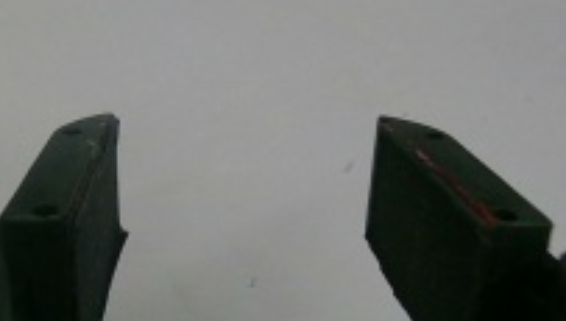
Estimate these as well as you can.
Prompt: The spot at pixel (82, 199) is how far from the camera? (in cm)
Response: About 7.7 centimeters

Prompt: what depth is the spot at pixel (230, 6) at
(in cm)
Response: About 23.5 centimeters

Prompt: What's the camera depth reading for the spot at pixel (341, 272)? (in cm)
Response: About 17.1 centimeters

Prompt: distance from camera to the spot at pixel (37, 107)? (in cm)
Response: About 18.0 centimeters

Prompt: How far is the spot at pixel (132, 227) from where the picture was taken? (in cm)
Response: About 16.3 centimeters

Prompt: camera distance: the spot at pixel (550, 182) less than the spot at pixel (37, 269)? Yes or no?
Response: No

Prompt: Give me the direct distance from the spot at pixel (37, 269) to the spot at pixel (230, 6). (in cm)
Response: About 18.0 centimeters

